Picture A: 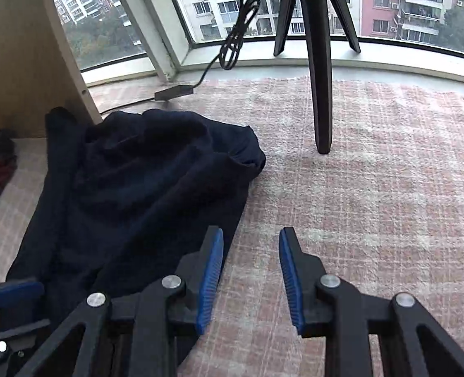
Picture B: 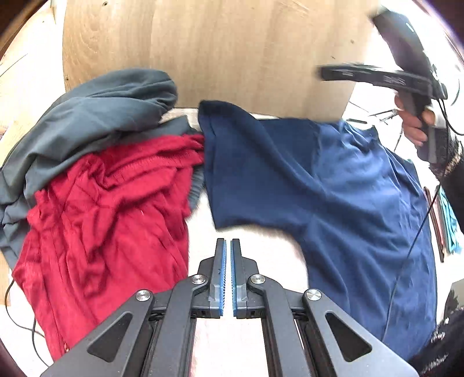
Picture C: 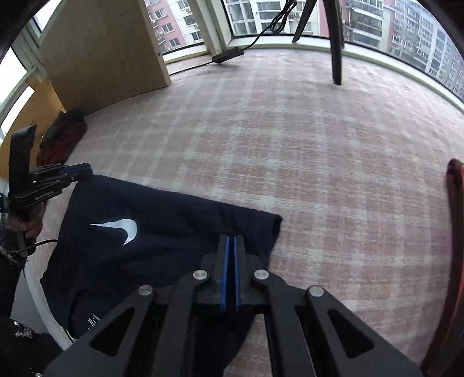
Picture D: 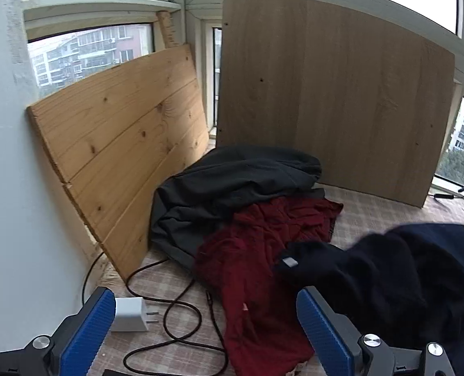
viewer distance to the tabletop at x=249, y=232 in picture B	152 mm
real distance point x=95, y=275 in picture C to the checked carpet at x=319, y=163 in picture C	252 mm
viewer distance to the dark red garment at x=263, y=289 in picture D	288 mm
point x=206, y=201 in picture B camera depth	161 mm
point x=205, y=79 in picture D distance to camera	577 mm
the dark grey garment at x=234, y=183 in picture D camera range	387 mm
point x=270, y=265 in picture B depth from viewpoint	141 mm
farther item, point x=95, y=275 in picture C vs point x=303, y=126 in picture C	point x=303, y=126 in picture C
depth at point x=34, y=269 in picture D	183 mm
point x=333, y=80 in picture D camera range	440 mm
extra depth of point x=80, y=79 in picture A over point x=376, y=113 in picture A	45 mm
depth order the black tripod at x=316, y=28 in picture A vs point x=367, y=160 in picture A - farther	point x=367, y=160 in picture A
